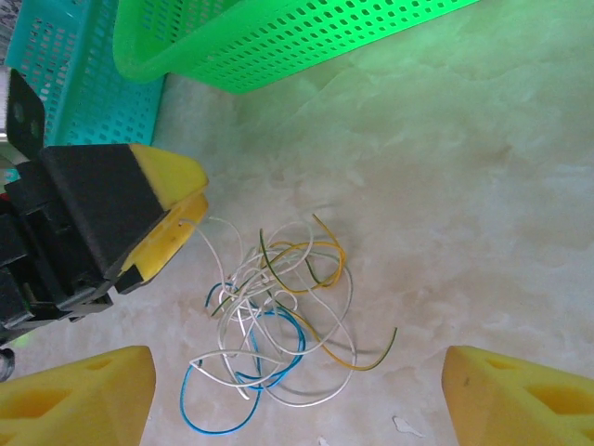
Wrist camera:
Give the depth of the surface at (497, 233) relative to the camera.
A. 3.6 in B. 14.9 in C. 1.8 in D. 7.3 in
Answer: D.
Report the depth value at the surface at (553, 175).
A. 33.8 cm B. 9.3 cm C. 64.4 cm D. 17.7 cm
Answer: D.
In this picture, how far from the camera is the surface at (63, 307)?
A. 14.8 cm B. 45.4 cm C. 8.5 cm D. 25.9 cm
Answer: A.
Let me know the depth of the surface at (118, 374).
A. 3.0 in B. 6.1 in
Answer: A.
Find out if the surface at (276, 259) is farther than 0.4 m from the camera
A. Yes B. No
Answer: B.
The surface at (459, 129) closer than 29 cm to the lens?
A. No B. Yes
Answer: B.
